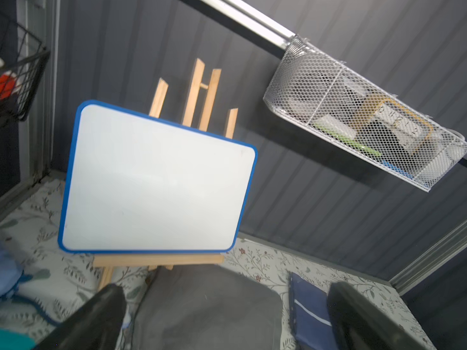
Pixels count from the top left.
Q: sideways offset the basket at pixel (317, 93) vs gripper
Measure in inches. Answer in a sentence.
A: The left-right offset of the basket at pixel (317, 93) with respect to the end effector is 6.1 in right.
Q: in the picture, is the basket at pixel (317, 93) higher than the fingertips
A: Yes.
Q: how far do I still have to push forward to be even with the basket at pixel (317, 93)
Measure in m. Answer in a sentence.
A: The forward distance from the fingertips along the gripper's pointing direction to the basket at pixel (317, 93) is 0.311 m.
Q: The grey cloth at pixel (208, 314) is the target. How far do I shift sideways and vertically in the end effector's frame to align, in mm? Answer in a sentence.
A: To center the grey cloth at pixel (208, 314) on the tool axis, the gripper moves 26 mm left and 283 mm down.
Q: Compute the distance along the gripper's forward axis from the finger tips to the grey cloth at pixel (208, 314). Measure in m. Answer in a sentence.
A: Along where the gripper points, the separation between its tips and the grey cloth at pixel (208, 314) is 0.163 m.
